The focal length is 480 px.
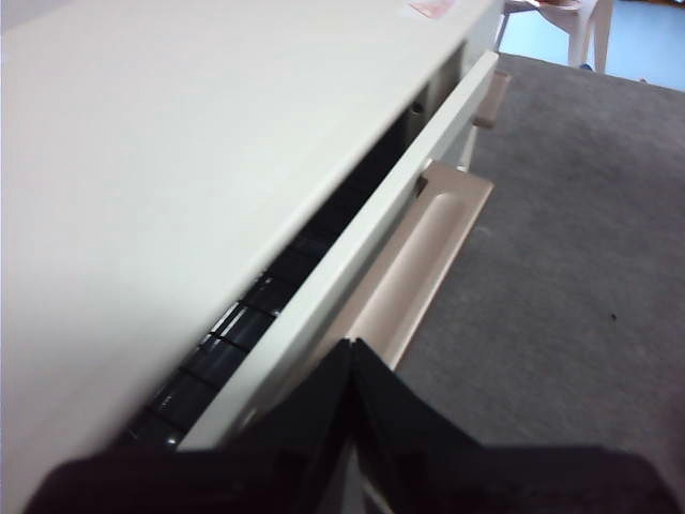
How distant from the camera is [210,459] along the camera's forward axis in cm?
5.6

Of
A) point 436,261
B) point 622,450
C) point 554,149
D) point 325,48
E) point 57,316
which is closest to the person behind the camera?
point 57,316

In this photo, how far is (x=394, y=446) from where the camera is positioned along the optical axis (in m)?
0.08

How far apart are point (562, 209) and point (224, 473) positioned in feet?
1.46

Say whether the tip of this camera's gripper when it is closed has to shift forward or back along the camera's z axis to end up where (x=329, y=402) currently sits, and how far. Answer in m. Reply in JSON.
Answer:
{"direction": "back", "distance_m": 0.028}

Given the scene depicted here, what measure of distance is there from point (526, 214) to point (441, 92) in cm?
23.2

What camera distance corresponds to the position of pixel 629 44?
90.36 inches

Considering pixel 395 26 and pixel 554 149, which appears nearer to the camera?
pixel 395 26

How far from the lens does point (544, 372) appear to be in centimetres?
33.8

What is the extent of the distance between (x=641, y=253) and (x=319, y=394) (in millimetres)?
398

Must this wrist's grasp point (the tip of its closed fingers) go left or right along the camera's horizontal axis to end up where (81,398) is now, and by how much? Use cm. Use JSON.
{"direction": "left", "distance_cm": 6.3}

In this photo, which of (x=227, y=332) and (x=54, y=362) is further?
(x=227, y=332)

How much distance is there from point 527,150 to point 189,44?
37.8 centimetres

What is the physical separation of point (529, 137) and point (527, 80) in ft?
0.39

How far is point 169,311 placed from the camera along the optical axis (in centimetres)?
12.8

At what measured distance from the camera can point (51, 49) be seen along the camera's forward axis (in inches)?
8.78

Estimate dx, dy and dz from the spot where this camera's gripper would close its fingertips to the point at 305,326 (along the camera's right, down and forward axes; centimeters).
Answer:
(-1.3, -1.1, 1.0)

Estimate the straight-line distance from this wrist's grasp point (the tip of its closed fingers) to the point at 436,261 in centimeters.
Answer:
5.0

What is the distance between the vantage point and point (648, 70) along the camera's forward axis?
2141 mm

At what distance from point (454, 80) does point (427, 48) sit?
0.111 ft

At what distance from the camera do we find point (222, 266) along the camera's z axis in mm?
138

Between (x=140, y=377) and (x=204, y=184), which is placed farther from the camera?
(x=204, y=184)

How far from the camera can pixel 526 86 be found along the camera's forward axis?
23.02 inches

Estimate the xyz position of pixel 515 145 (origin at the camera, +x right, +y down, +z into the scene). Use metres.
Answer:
(0.172, -0.118, 0.510)

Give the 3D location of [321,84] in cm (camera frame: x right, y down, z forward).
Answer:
(-1.2, -7.1, 20.0)

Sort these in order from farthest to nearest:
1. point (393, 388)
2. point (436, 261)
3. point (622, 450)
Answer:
1. point (622, 450)
2. point (436, 261)
3. point (393, 388)

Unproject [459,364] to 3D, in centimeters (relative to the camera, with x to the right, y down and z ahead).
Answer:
(7.7, 7.6, 34.3)
